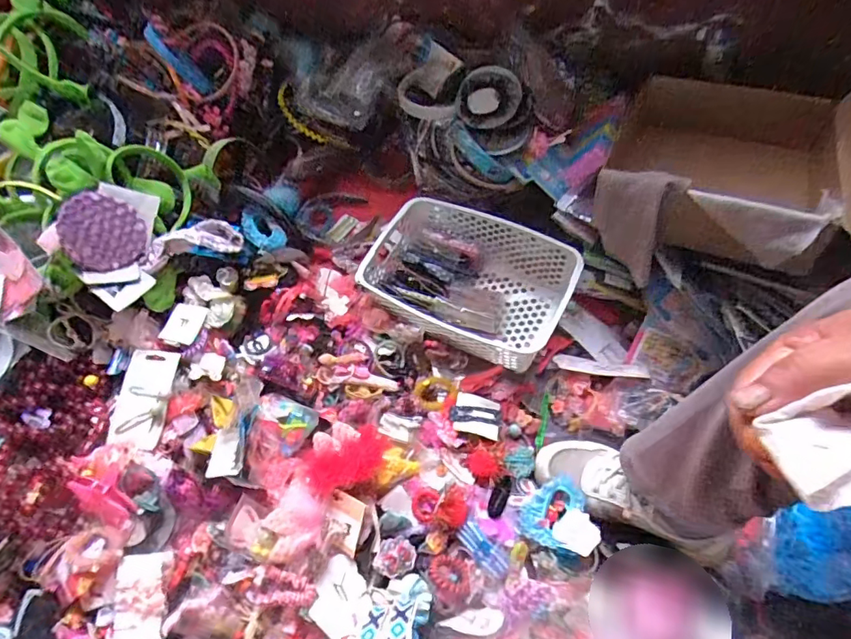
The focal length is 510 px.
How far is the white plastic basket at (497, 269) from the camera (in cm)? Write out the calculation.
Opposite edges: (379, 233), (558, 322)
Physical span ≈ 30.7 cm
Span in the image = √((558 - 379)² + (322 - 233)²) = 200 px
Distance = focal length · physical span / span in the image = 510 · 30.7 / 200 = 78.3 cm
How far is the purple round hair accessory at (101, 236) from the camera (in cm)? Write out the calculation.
Opposite edges: (56, 230), (147, 230)
Physical span ≈ 11.7 cm
Span in the image = 147 - 56 = 91 px
Distance = focal length · physical span / span in the image = 510 · 11.7 / 91 = 65.6 cm
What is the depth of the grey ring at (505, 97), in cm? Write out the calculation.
Opposite edges: (455, 97), (522, 97)
Physical span ≈ 10.3 cm
Span in the image = 522 - 455 = 67 px
Distance = focal length · physical span / span in the image = 510 · 10.3 / 67 = 78.4 cm
